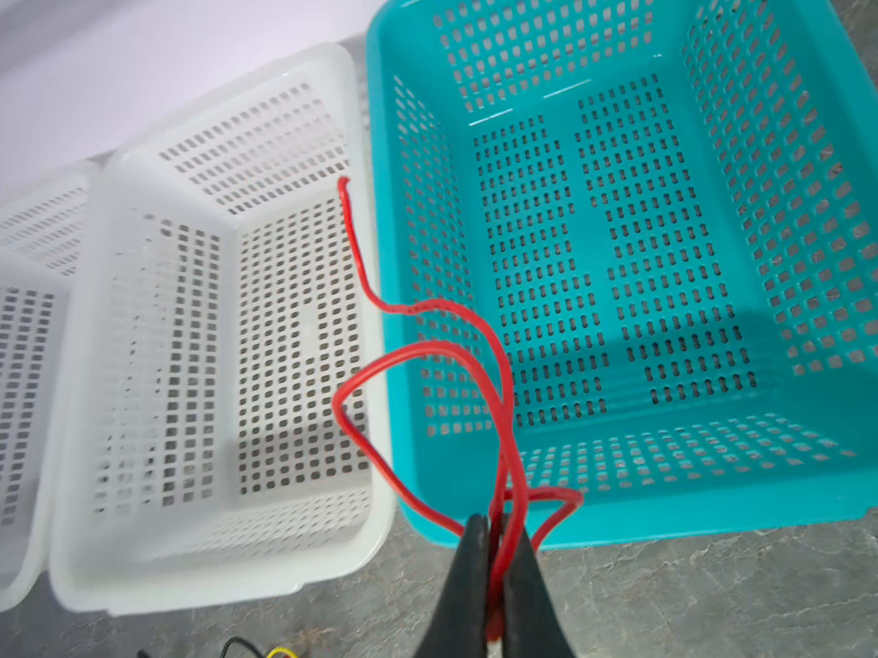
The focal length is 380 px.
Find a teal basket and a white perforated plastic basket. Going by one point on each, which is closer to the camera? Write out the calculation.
Teal basket: pixel (648, 179), depth: about 30.0 cm
White perforated plastic basket: pixel (223, 500), depth: about 33.5 cm
Comparison: 30.0 < 33.5
Closer to the camera: teal basket
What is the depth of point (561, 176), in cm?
32.1
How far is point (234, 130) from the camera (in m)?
0.332
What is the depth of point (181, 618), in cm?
33.8
